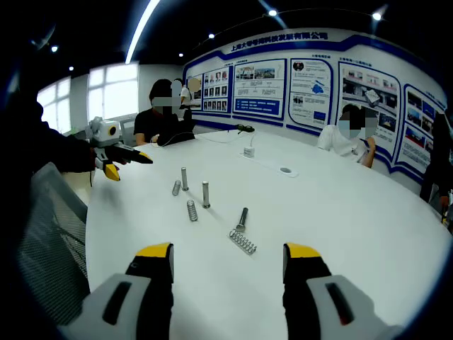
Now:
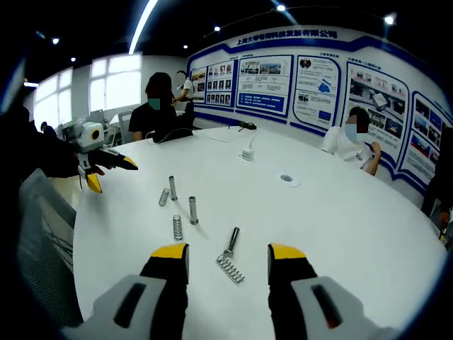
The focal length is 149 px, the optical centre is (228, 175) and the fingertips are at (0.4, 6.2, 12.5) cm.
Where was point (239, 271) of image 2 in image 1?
[251, 242]
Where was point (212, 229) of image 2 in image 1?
[223, 211]
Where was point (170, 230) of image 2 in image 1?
[186, 213]
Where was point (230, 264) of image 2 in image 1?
[242, 238]
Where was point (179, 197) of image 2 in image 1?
[190, 188]
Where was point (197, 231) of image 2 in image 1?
[209, 213]
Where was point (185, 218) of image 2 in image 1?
[198, 203]
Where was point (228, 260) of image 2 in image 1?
[239, 234]
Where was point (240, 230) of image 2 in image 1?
[248, 210]
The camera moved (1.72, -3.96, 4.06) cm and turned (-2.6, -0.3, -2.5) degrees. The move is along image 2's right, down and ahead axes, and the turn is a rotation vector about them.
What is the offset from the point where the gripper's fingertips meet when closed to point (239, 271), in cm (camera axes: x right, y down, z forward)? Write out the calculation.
Same point in image 1: (251, 242)
Lens distortion: too large to triangulate
Estimated depth ≈ 18.7 cm
Right of the camera ≈ 1.6 cm
Down from the camera ≈ 14.3 cm
From the fingertips = (right, down, depth) - fingertips = (1.6, 14.3, 18.7) - (0.4, 6.2, 12.5) = (1.2, 8.1, 6.2) cm
Between the fingers? no
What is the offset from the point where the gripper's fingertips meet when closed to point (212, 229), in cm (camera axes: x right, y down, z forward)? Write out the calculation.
Same point in image 1: (223, 211)
Lens distortion: too large to triangulate
Estimated depth ≈ 25.9 cm
Right of the camera ≈ -3.0 cm
Down from the camera ≈ 10.0 cm
From the fingertips = (right, down, depth) - fingertips = (-3.0, 10.0, 25.9) - (0.4, 6.2, 12.5) = (-3.4, 3.8, 13.4) cm
Between the fingers? no
